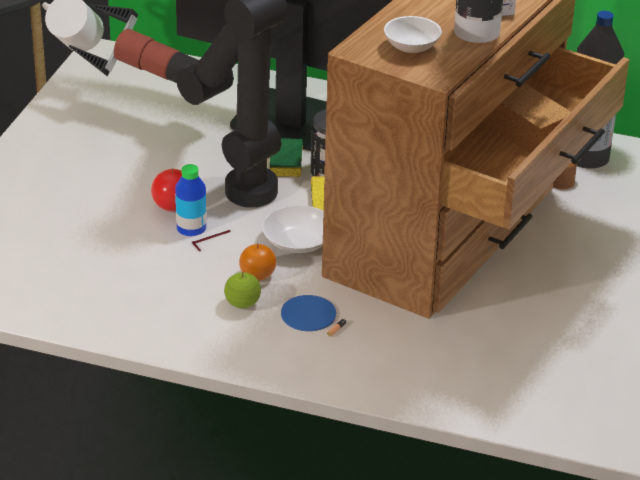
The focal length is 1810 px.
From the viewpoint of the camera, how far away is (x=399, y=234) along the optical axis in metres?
3.03

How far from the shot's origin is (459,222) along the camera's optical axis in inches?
119.34

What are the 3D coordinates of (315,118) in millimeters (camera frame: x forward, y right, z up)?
(3369, -8, 226)

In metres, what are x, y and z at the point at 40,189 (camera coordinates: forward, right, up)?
(3.377, -0.521, 0.094)

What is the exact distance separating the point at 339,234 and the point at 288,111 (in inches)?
19.87

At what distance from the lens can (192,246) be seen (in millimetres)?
3244

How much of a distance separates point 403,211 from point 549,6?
439mm

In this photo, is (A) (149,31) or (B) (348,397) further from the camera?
(A) (149,31)

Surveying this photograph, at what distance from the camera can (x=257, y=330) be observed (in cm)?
305.7

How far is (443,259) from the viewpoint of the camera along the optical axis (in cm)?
302.4

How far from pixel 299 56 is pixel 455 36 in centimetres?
55.0

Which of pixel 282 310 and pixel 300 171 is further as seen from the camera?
pixel 300 171

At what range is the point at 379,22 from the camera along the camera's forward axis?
300.3cm

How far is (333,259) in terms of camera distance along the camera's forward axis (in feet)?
10.31

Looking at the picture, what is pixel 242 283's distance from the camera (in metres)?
3.07

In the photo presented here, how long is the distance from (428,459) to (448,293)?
1.08 m

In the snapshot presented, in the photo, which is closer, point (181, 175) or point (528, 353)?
point (528, 353)
